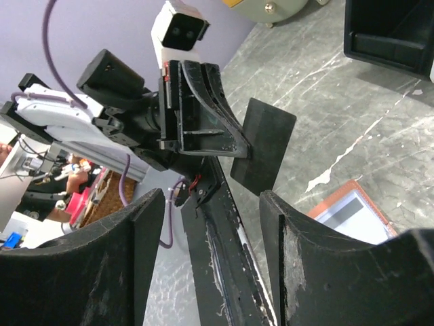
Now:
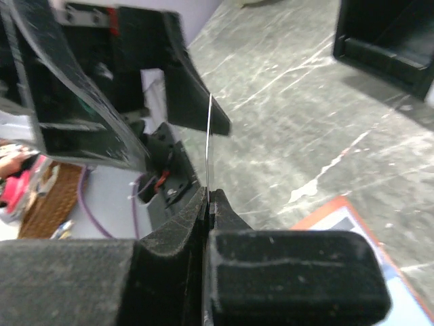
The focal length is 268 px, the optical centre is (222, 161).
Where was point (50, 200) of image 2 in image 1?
[102, 207]
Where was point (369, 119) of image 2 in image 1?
[381, 107]
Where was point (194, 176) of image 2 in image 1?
[223, 178]
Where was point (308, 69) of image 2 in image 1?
[327, 71]
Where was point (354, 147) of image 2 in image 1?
[367, 134]
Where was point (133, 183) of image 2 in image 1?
[170, 188]
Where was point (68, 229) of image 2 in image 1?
hidden
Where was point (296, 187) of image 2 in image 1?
[312, 177]
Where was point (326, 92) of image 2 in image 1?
[342, 88]
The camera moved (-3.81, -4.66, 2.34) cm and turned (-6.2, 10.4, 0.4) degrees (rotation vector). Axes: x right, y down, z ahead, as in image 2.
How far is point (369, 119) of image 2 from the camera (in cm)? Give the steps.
Match in image 1: (381, 107)
Lens distortion: small
Without the rotation = (381, 107) rotated by (6.2, -10.4, -0.4) degrees = (324, 81)
Shift in x = 324 - 369 = -45 px
Pixels from centre = 324 - 222 = 102 px
Depth = (focal length * move right - pixels from centre * move ahead) / shift = (268 * (-3.81) - 102 * 2.34) / (-45) = (-1021.08 - 238.68) / (-45) = -1259.76 / (-45) = 28.0 cm
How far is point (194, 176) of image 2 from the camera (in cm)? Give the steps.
Match in image 1: (223, 178)
Lens distortion: small
Without the rotation = (223, 178) rotated by (6.2, -10.4, -0.4) degrees = (174, 149)
Shift in y = 149 - 176 = -27 px
Pixels from centre = 149 - 161 = -12 px
Depth = (focal length * move down - pixels from centre * move ahead) / shift = (268 * (-4.66) - (-12) * 2.34) / (-27) = (-1248.88 - (-28.08)) / (-27) = -1220.8 / (-27) = 45.2 cm
